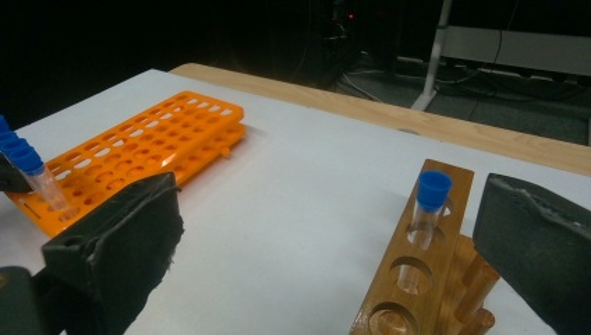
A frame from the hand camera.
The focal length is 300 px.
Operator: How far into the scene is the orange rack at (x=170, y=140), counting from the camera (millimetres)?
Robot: 350 millimetres or so.
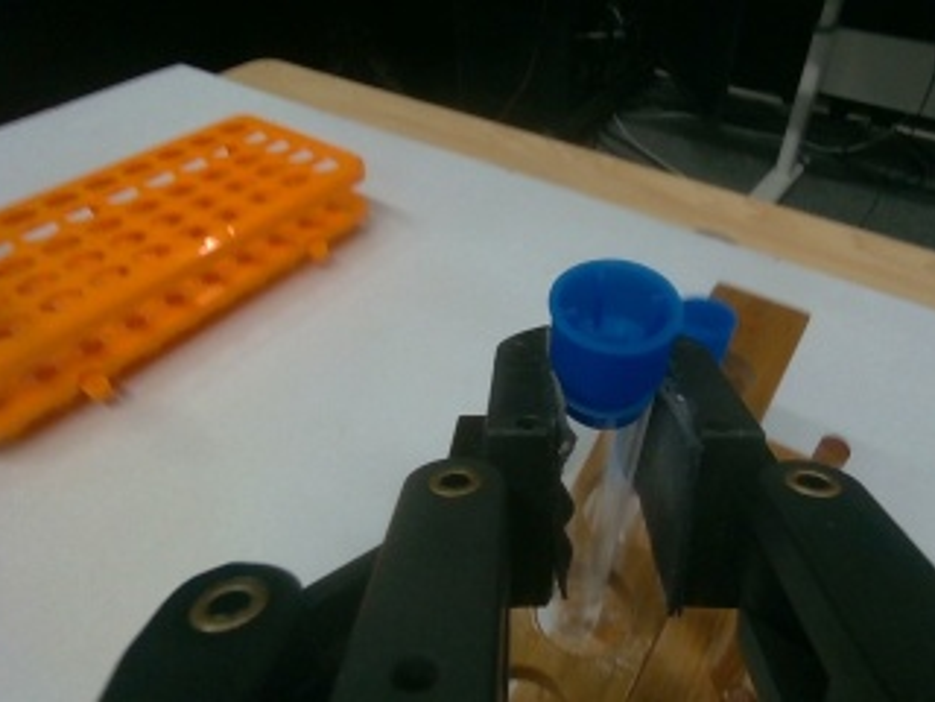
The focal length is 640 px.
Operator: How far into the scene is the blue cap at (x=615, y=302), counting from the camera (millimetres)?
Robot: 78 millimetres or so.
